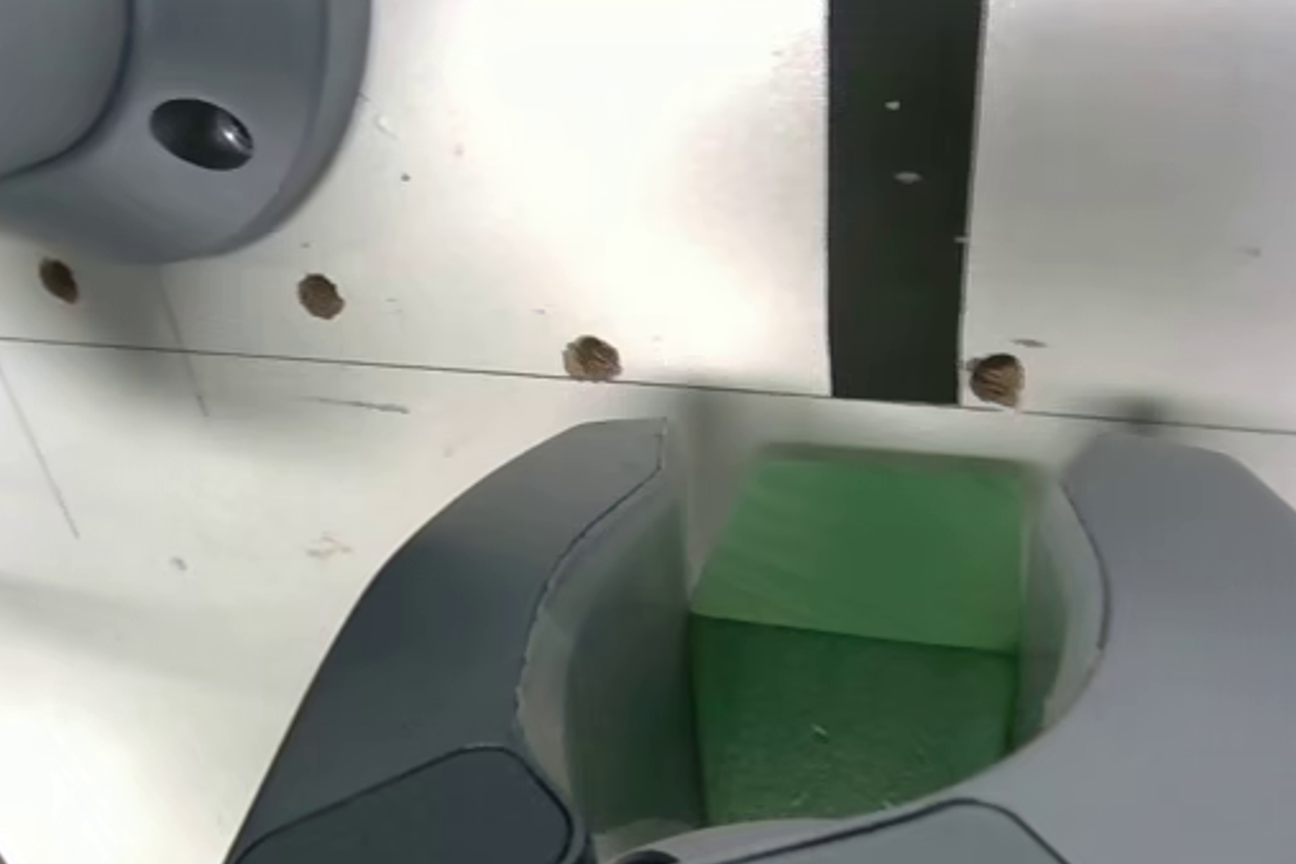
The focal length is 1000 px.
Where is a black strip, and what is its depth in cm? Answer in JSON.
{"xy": [903, 149], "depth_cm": 13.5}
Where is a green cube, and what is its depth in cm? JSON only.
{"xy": [870, 648], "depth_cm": 11.5}
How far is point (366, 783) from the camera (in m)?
0.074
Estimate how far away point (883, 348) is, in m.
0.152
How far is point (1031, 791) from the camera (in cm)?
6.3
